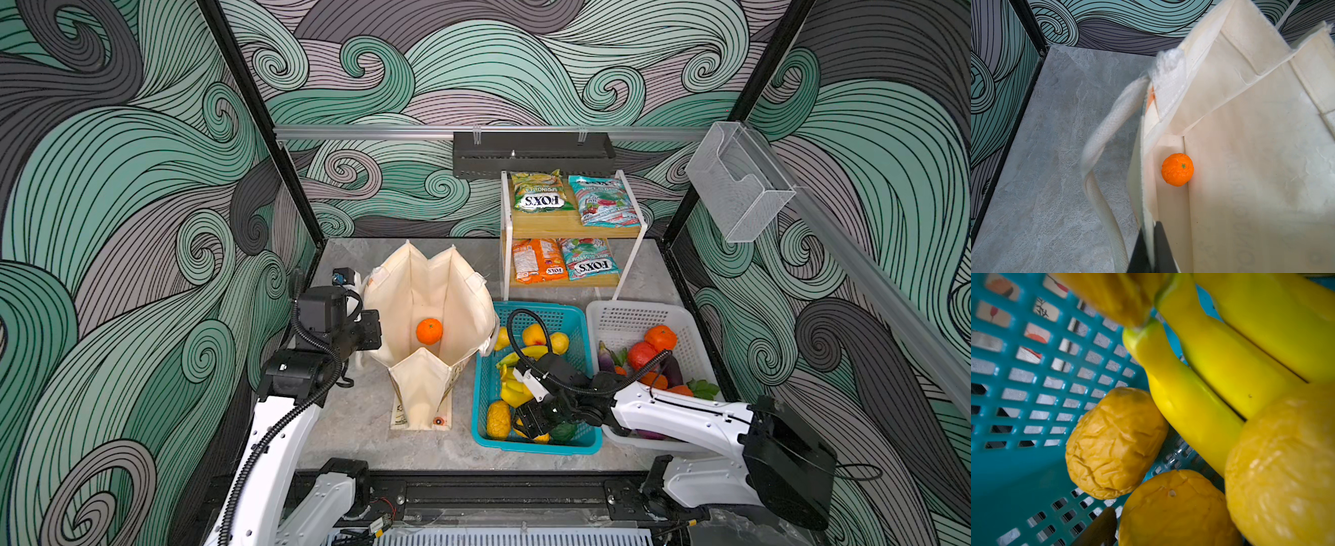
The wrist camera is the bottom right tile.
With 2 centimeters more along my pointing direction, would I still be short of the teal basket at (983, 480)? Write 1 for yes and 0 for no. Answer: 0
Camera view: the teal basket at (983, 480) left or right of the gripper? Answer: left
